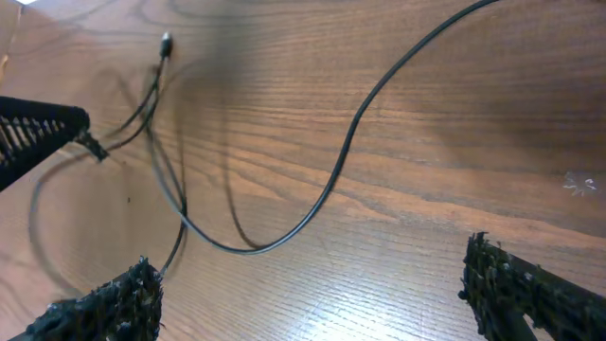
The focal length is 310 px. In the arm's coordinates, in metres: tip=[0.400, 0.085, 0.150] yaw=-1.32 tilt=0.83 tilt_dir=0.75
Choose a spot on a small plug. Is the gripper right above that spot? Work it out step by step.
Small plug: at (167, 38)
Where the gripper would land: (399, 266)
Error right in the image ≈ -0.289 m
Error up in the image ≈ 0.299 m
Image right, in the arm's axes = (cos(yaw), sin(yaw)) = (cos(-1.32), sin(-1.32)) = (0.248, -0.969)
Image up, in the arm's axes = (-sin(yaw), cos(yaw)) = (0.969, 0.248)
Move = error right * image right + error up * image up = -0.289 * (0.248, -0.969) + 0.299 * (0.969, 0.248) = (0.218, 0.354) m
Target = tip + move = (0.400, 0.085) + (0.218, 0.354) = (0.618, 0.439) m
Distance to move = sqrt(0.218^2 + 0.354^2) = 0.416 m
Lined up (within 0.02 m)? 0.416 >= 0.02, so no
